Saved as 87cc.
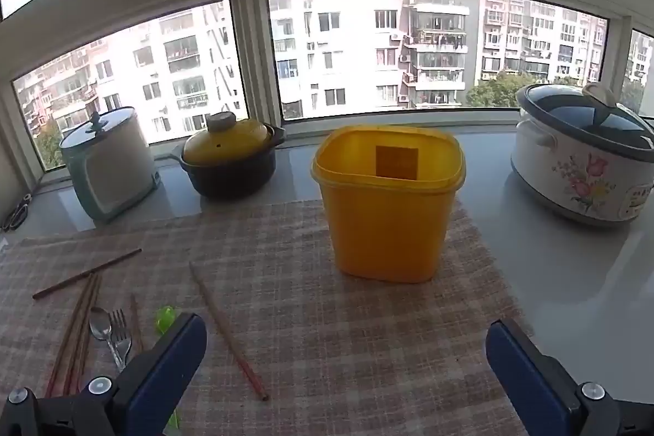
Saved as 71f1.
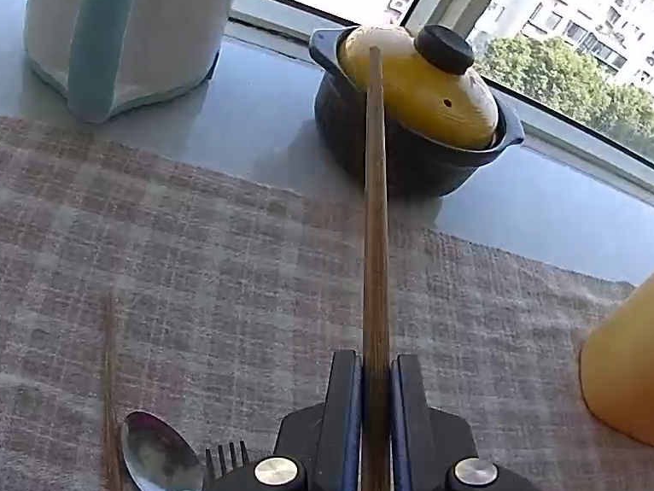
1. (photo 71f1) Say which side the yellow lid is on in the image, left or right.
right
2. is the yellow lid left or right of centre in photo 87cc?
left
